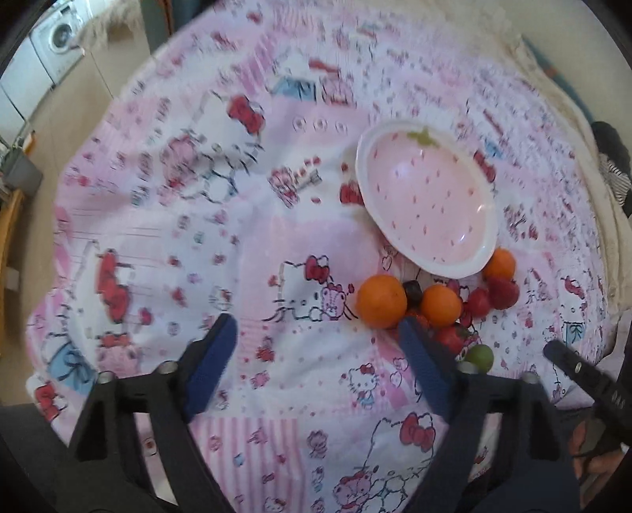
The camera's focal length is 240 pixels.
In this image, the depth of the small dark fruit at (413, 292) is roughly 20 centimeters.
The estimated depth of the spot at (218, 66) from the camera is 21 centimeters.
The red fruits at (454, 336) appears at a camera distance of 18 centimeters.
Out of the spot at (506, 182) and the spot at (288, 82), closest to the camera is the spot at (288, 82).
